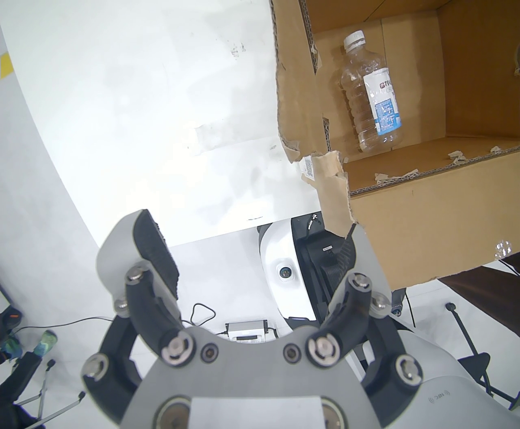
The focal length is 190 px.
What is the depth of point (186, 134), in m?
0.354
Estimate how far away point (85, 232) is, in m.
1.090
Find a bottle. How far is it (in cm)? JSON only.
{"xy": [367, 87], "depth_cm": 27.7}
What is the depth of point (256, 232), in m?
1.115
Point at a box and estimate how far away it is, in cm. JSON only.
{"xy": [441, 221], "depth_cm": 21.8}
